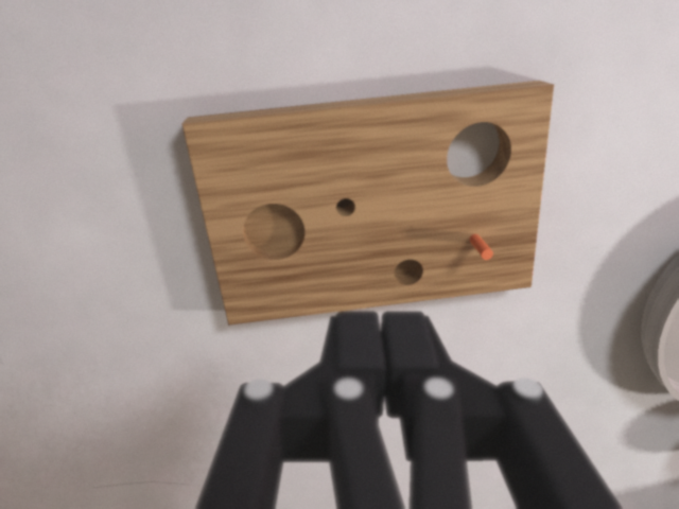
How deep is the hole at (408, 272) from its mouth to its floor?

0.9 centimetres.

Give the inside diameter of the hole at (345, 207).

0.8 centimetres.

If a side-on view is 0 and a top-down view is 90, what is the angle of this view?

63°.

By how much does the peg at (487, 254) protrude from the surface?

1.4 centimetres.

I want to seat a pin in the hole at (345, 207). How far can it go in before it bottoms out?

0.9 centimetres.

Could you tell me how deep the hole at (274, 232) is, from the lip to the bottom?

0.6 centimetres.

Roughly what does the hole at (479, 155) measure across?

2.5 centimetres.

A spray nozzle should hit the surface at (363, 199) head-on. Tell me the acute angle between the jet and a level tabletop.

90°.

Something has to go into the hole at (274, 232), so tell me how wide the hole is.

2.4 centimetres.

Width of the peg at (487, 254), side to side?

0.4 centimetres.

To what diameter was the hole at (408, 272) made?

1.2 centimetres.

